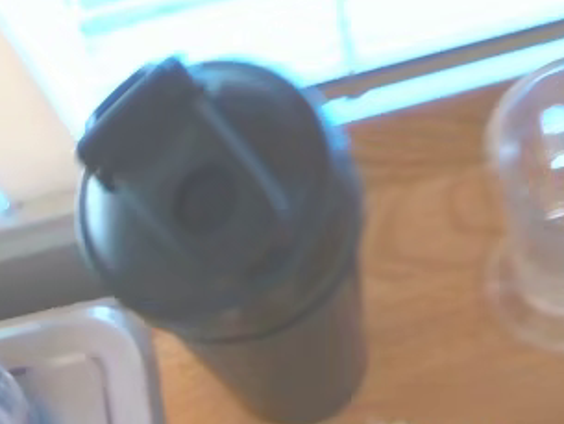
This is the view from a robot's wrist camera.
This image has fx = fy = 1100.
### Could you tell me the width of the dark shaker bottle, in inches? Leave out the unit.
3.7

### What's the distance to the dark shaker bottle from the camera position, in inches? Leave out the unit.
13.5

